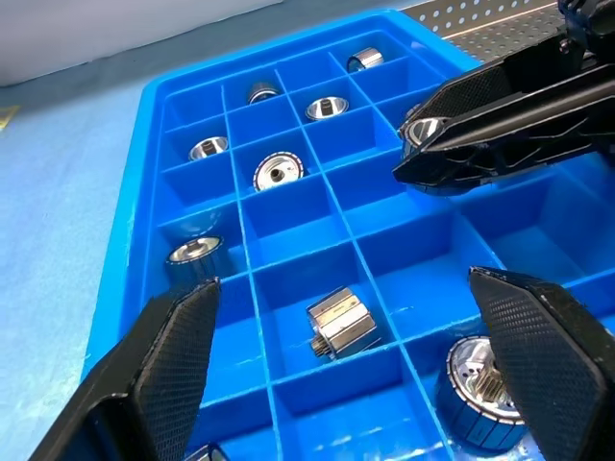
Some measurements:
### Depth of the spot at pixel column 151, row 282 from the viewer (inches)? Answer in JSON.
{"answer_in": 7.3}

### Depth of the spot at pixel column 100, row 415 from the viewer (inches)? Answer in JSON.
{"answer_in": 2.3}

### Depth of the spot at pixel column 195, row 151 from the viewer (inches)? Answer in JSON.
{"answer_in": 10.9}

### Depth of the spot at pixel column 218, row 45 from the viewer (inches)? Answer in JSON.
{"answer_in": 20.2}

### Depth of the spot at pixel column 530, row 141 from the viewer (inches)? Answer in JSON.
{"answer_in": 5.0}

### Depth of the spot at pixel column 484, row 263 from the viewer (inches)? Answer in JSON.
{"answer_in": 6.6}

